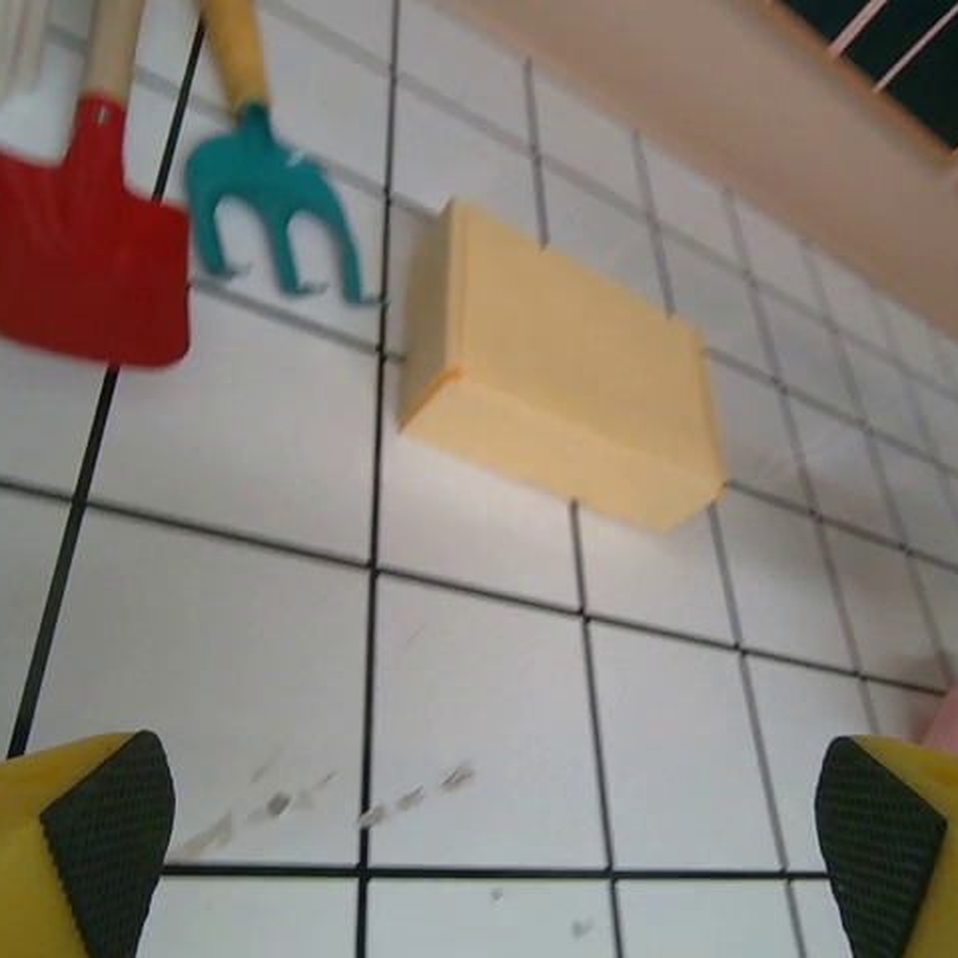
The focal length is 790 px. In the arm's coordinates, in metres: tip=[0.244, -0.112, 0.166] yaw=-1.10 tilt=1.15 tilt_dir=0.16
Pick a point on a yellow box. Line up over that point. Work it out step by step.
Yellow box: at (547, 374)
Spot straight below the gripper: (139, 894)
Error right in the picture ≈ 0.106 m
Error up in the picture ≈ 0.196 m
Picture right, in the arm's axes = (cos(yaw), sin(yaw)) = (cos(-1.10), sin(-1.10)) = (0.454, -0.891)
Picture up, in the arm's axes = (-sin(yaw), cos(yaw)) = (0.891, 0.454)
Move = error right × picture right + error up × picture up = 0.106 × (0.454, -0.891) + 0.196 × (0.891, 0.454) = (0.223, -0.005) m
Target = tip + move = (0.244, -0.112) + (0.223, -0.005) = (0.467, -0.117) m
Distance to move = √(0.223² + (-0.005)²) = 0.223 m
Lined up before the move (within 0.02 m)? 0.223 ≥ 0.02, so no
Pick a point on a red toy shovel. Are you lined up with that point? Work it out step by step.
Red toy shovel: at (80, 264)
Spot straight below the gripper: (139, 894)
Error right in the picture ≈ -0.067 m
Error up in the picture ≈ 0.182 m
Picture right, in the arm's axes = (cos(yaw), sin(yaw)) = (cos(-1.10), sin(-1.10)) = (0.454, -0.891)
Picture up, in the arm's axes = (-sin(yaw), cos(yaw)) = (0.891, 0.454)
Move = error right × picture right + error up × picture up = -0.067 × (0.454, -0.891) + 0.182 × (0.891, 0.454) = (0.132, 0.142) m
Target = tip + move = (0.244, -0.112) + (0.132, 0.142) = (0.376, 0.030) m
Distance to move = √(0.132² + 0.142²) = 0.194 m
Lined up (within 0.02 m)? 0.194 ≥ 0.02, so no
